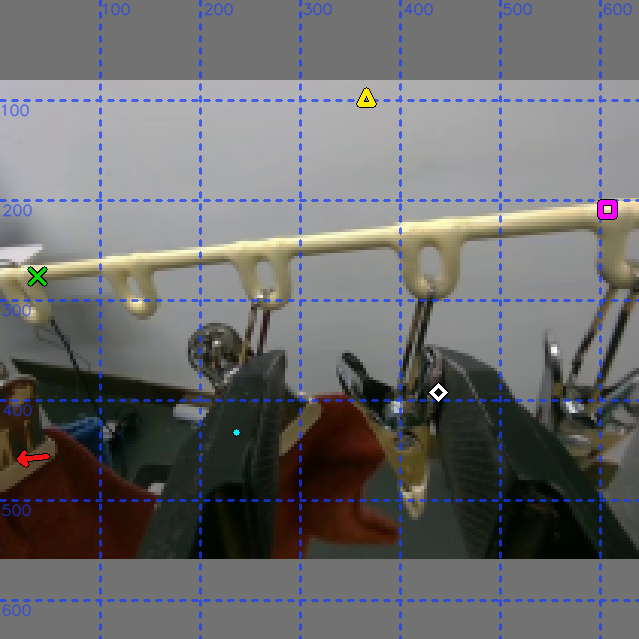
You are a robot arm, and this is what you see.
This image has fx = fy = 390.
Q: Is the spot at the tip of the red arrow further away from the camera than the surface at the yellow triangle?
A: No.
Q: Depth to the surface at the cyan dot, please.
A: About 66 mm.
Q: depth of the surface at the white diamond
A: About 92 mm.
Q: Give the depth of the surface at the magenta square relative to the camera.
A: About 95 mm.
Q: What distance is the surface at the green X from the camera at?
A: About 143 mm.
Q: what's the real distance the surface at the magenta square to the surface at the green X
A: About 184 mm.
